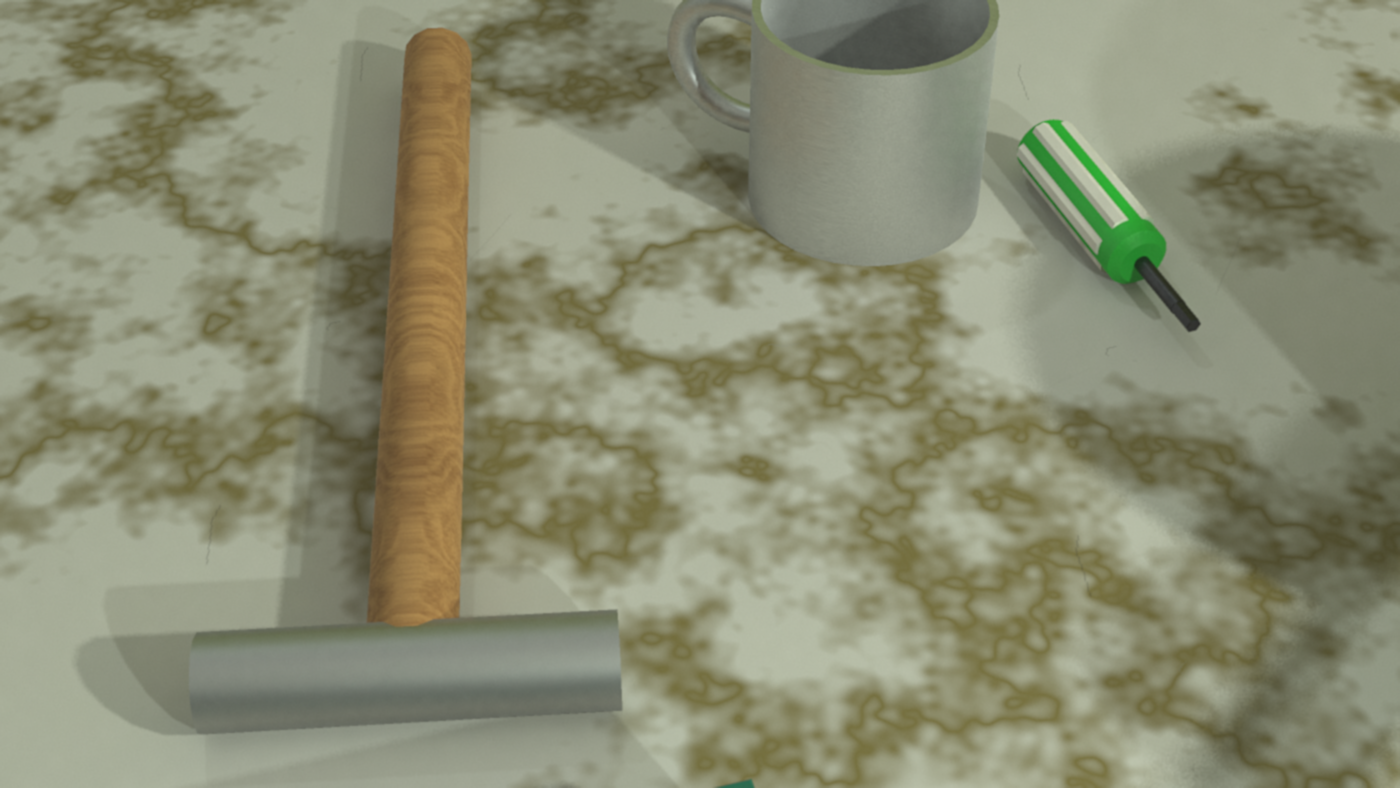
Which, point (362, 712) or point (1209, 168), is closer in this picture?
point (362, 712)

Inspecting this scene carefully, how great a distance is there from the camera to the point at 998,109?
754mm

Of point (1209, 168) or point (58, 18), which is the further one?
point (58, 18)

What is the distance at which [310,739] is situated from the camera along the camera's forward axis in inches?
21.01

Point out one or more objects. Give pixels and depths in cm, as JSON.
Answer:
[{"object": "mug", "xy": [855, 128], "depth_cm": 64.8}]

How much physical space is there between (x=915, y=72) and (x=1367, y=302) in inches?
6.75

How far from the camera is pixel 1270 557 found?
58.3 centimetres

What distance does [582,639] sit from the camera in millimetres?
525

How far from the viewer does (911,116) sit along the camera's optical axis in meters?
0.65

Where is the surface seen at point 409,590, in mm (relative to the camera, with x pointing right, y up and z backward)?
(-77, -52, -539)

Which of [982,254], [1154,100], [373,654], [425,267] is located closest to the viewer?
[373,654]

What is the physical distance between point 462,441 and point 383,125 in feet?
0.63

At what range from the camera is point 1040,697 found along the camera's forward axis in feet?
1.78

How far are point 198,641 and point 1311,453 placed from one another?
0.33 meters

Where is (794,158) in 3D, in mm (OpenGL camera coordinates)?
(31, 77, -666)

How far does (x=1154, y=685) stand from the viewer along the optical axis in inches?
21.54

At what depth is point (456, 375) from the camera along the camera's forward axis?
612 mm

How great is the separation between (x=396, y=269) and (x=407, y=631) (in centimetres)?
16.0
